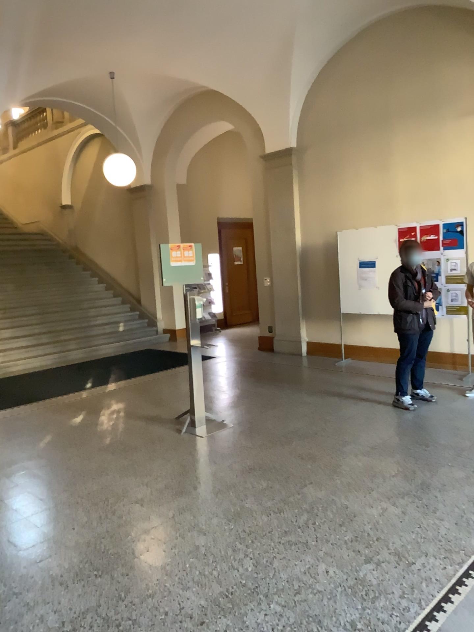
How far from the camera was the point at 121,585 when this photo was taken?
8.75 feet

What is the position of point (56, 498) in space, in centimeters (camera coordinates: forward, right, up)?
(370, -126, -133)

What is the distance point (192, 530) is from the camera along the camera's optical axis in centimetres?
316

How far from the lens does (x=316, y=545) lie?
2.92 m

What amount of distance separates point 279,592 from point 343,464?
1597 mm

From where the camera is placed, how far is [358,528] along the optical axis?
121 inches

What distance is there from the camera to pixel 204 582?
265 centimetres

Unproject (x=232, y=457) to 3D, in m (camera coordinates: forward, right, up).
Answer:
(4.28, -0.03, -1.20)

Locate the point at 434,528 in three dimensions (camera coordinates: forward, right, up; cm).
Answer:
(302, 114, -126)

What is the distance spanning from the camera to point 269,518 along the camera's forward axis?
128 inches

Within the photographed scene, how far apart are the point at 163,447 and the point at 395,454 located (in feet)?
6.38

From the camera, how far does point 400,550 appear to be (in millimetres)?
2818

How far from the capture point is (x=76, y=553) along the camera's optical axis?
9.79ft

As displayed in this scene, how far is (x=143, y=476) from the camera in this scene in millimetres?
4000
